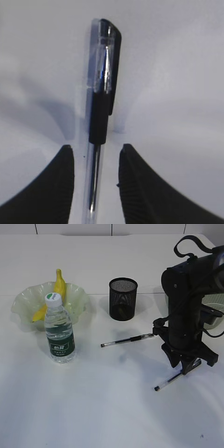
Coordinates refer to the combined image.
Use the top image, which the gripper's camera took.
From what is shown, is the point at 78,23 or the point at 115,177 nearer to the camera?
the point at 78,23

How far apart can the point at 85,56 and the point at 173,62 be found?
0.168 feet

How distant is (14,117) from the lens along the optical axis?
0.13 m

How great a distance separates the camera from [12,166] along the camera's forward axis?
13.5cm

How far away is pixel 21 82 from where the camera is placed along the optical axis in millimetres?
123

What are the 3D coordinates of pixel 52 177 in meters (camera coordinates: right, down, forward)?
(-0.022, 0.024, 0.085)

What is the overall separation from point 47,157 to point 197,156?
96 millimetres

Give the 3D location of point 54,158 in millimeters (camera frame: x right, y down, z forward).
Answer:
(-25, 20, 99)

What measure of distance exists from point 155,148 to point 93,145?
4.0 centimetres

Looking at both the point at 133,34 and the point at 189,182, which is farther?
the point at 189,182

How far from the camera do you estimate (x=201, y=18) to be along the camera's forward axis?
130mm

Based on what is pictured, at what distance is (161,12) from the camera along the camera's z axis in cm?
12.6

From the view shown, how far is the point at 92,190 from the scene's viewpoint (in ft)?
0.48

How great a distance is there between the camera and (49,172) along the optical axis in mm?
88

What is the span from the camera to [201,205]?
0.17 meters

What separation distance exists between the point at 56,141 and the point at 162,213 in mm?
85

